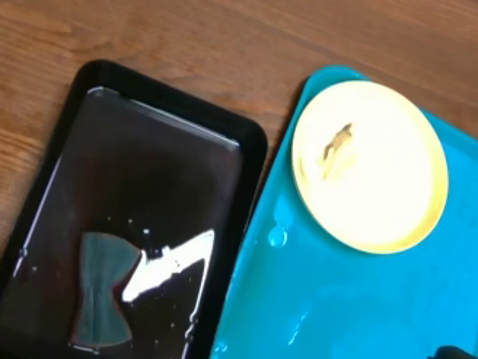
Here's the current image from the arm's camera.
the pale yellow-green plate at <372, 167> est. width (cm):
19.0
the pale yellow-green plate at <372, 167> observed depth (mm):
519
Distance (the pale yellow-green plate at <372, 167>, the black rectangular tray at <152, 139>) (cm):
24.4
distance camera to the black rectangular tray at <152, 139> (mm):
459
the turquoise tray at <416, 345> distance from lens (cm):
49.0
